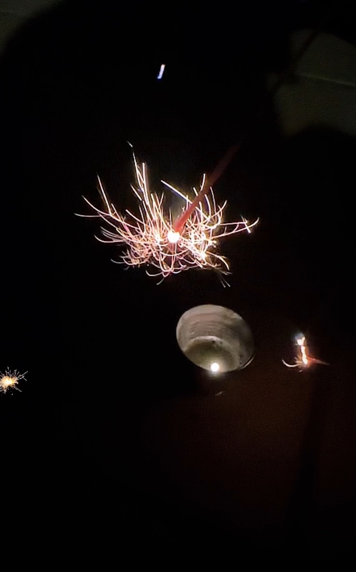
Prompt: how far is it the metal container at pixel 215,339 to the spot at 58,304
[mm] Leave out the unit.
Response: 158

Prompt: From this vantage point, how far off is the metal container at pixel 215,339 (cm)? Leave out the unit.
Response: 77.8

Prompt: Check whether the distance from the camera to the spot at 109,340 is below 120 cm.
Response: Yes.

